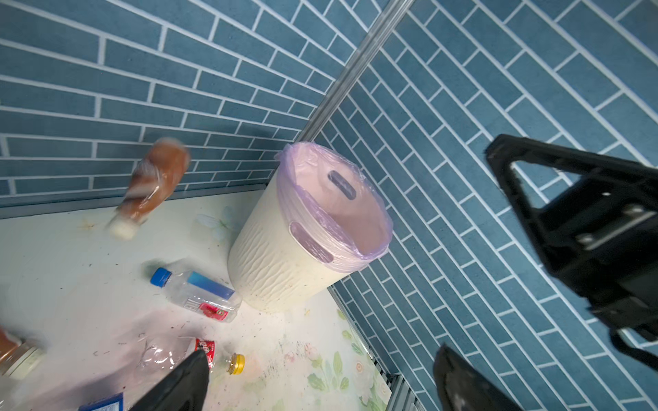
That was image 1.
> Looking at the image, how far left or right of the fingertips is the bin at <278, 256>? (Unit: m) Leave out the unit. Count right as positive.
-0.072
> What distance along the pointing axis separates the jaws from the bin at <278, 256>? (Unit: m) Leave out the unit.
0.288
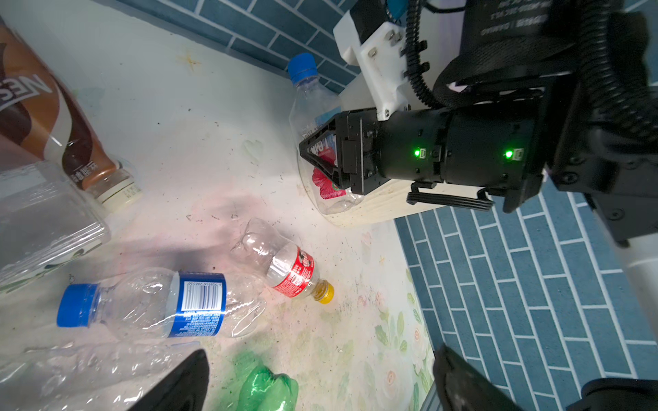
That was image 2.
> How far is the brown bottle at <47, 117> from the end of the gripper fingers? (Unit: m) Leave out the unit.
0.256
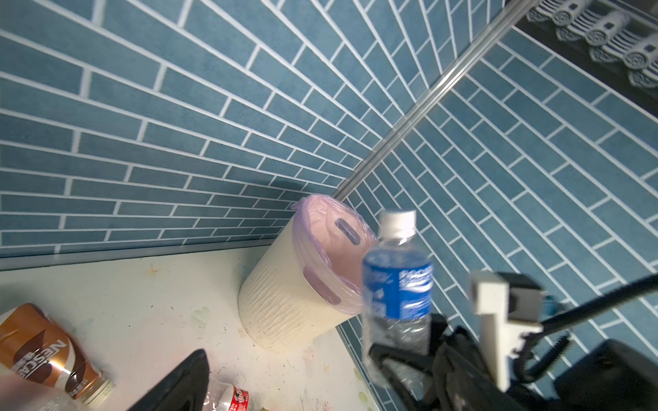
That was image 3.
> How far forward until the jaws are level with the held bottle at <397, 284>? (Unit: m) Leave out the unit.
0.101
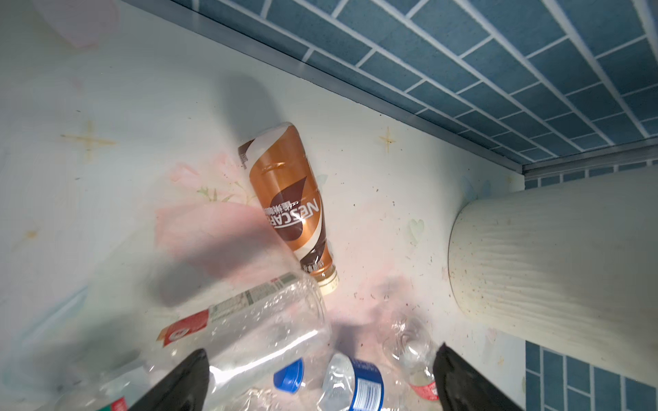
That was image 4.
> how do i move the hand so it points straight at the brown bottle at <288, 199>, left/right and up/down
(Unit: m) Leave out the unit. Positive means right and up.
-0.026, 0.014
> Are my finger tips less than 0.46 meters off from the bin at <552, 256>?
Yes
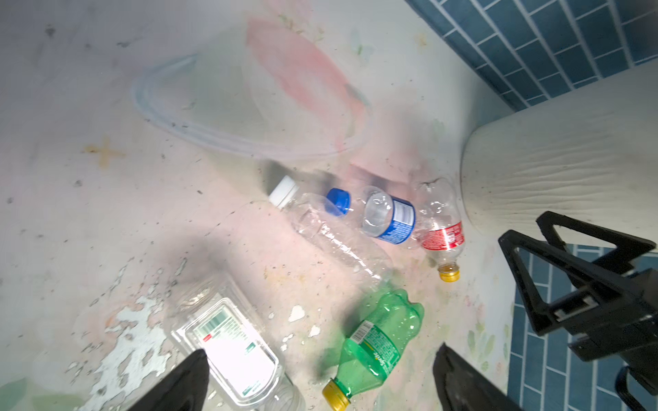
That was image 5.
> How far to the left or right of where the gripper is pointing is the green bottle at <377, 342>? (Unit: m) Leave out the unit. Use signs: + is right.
0.071
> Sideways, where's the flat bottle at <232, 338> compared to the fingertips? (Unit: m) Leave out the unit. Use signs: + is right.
-0.068
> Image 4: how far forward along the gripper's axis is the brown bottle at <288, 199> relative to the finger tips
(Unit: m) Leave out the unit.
0.131
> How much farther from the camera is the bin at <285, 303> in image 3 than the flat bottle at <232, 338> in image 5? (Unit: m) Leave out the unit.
0.289
